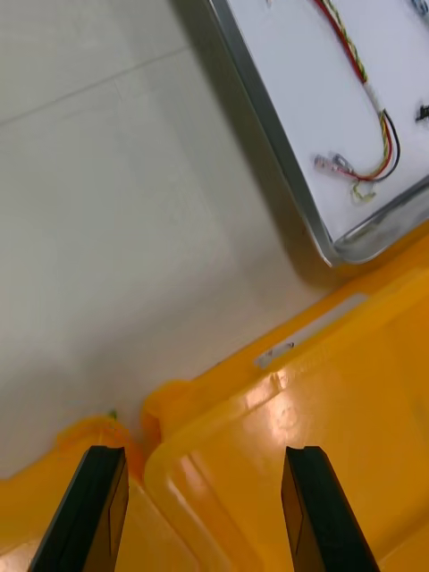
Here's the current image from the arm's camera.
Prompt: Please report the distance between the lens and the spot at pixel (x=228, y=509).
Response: ~0.292 m

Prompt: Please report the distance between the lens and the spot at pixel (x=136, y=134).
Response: ~0.214 m

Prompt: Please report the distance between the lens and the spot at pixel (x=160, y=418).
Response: ~0.228 m

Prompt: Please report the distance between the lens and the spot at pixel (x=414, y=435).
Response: ~0.340 m

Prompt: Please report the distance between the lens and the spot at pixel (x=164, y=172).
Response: ~0.224 m

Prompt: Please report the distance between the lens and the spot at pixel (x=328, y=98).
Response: ~0.245 m

